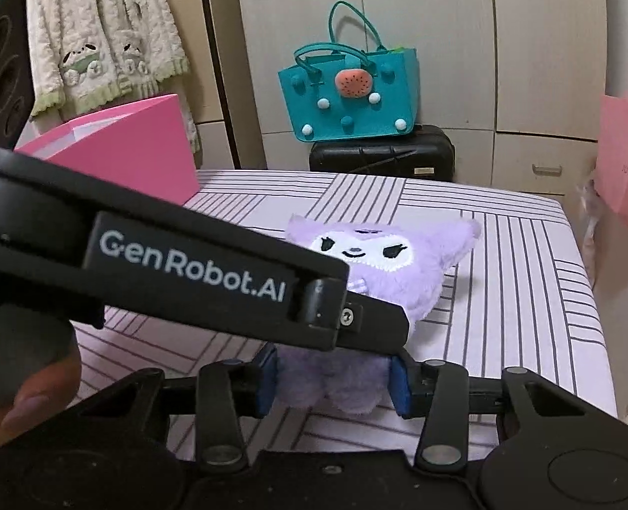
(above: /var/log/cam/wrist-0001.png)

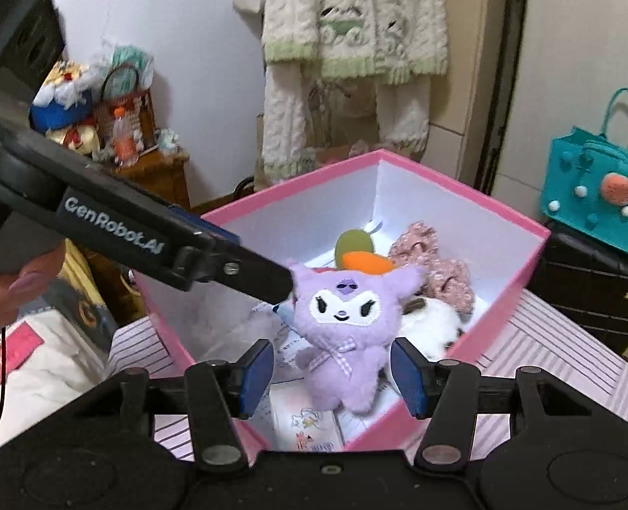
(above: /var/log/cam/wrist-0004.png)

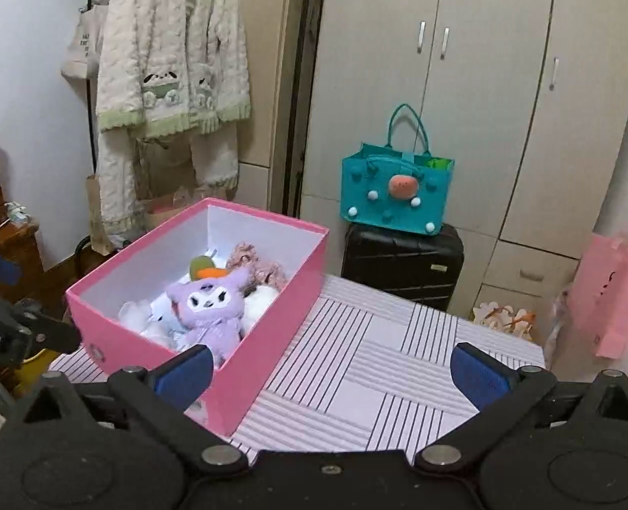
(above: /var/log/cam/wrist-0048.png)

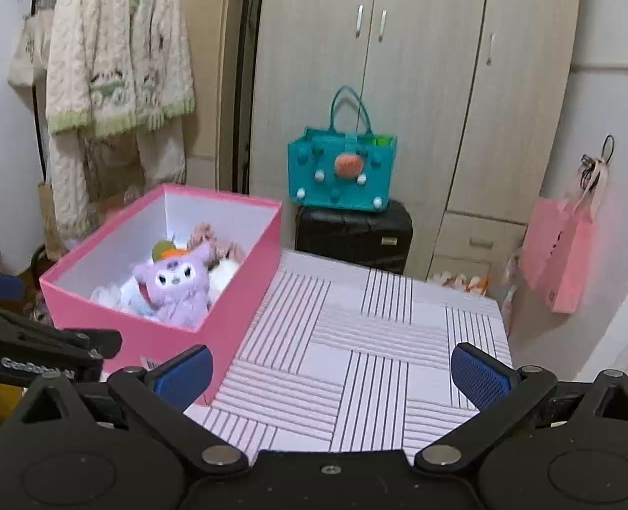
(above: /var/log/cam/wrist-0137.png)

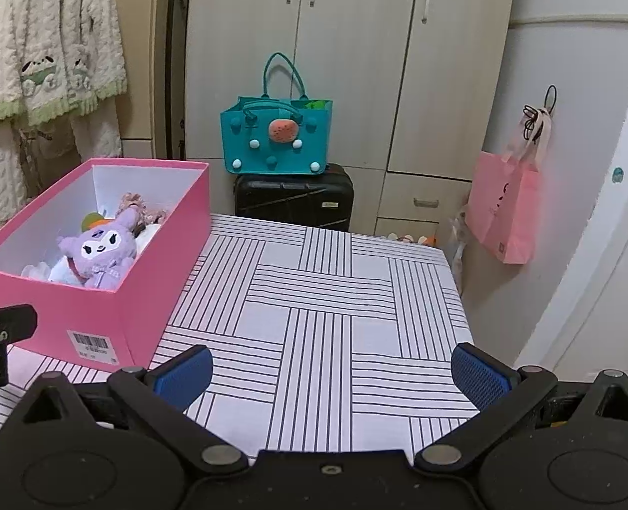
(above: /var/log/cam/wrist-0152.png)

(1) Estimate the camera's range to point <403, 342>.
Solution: 38.9 centimetres
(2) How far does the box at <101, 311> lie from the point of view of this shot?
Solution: 25.9 centimetres
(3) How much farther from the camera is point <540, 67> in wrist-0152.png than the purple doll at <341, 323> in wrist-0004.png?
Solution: 59.2 centimetres
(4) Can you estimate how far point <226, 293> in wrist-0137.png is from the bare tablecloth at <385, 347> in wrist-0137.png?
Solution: 21.4 centimetres
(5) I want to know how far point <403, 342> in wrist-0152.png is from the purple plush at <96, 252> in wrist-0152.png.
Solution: 34.4 centimetres
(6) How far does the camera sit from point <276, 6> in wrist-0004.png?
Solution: 70.8 centimetres
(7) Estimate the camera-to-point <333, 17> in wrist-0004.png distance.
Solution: 75.5 centimetres
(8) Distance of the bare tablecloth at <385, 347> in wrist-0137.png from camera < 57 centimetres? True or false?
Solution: true
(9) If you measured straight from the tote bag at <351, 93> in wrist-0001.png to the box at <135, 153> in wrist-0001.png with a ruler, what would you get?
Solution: 58.6 centimetres
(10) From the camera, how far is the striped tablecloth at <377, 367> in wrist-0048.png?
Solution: 43.0 centimetres
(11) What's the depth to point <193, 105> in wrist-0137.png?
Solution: 115.2 centimetres
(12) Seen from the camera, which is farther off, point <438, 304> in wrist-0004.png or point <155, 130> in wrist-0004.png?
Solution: point <155, 130> in wrist-0004.png
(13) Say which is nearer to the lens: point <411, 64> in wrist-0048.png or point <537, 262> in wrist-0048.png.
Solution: point <411, 64> in wrist-0048.png
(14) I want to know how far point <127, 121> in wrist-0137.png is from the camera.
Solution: 94.1 centimetres
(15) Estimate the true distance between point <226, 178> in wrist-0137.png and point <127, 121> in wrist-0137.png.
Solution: 53.8 centimetres
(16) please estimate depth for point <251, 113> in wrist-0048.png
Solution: 128.8 centimetres
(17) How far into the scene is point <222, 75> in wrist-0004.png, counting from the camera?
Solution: 129.7 centimetres
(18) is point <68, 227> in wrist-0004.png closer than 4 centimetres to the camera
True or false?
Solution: false
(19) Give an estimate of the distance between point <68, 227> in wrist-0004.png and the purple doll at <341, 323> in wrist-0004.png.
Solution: 18.4 centimetres
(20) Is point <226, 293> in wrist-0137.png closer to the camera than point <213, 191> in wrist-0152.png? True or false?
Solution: true
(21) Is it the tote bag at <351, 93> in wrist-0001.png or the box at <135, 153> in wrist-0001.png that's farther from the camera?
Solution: the tote bag
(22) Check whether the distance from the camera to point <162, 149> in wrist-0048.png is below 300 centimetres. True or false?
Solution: true
